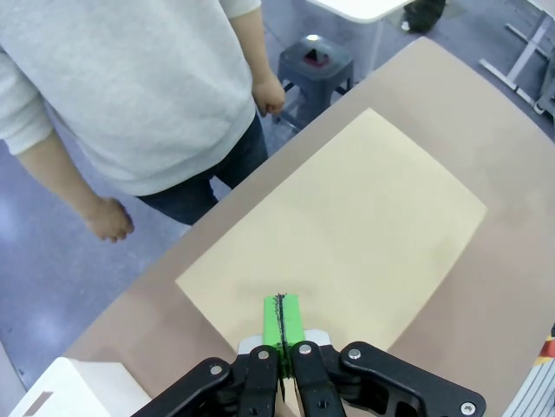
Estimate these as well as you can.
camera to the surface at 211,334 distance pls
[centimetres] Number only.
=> 42.0
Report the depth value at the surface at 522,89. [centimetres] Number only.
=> 175.2
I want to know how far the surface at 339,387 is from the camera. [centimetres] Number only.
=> 9.7
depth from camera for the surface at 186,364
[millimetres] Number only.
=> 406
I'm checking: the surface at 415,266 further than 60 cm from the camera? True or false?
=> false
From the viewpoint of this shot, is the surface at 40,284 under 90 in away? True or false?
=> true
